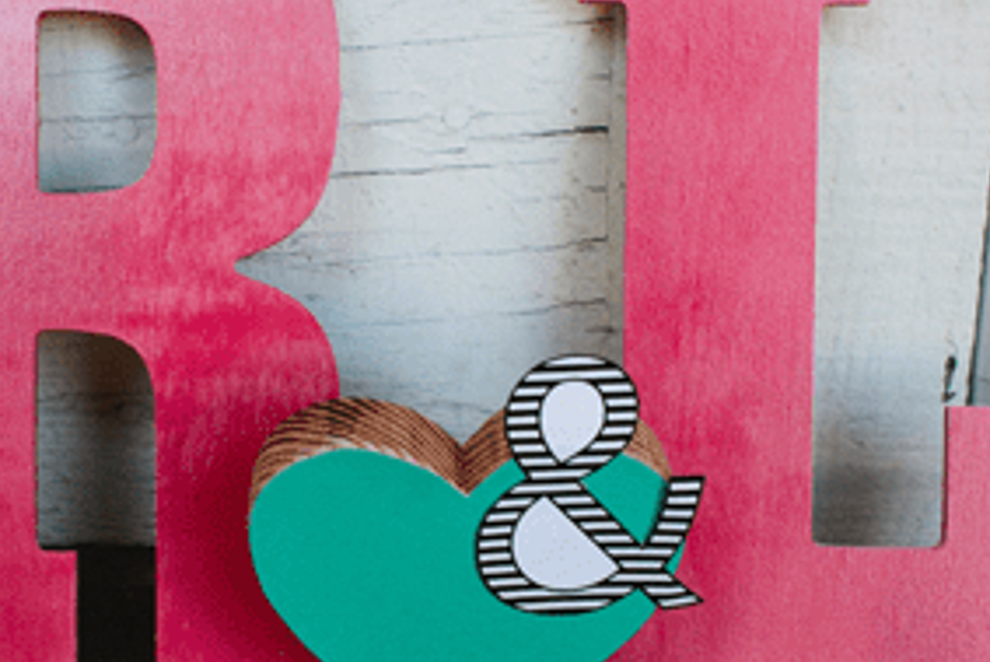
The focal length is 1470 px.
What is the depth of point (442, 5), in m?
0.601
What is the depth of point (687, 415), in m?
0.579
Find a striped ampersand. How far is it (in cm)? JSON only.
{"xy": [564, 513], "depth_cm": 51.0}
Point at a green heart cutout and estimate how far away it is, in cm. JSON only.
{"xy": [428, 590], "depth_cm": 52.5}
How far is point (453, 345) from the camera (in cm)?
63.2
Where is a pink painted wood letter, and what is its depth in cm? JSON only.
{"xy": [757, 316], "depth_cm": 57.5}
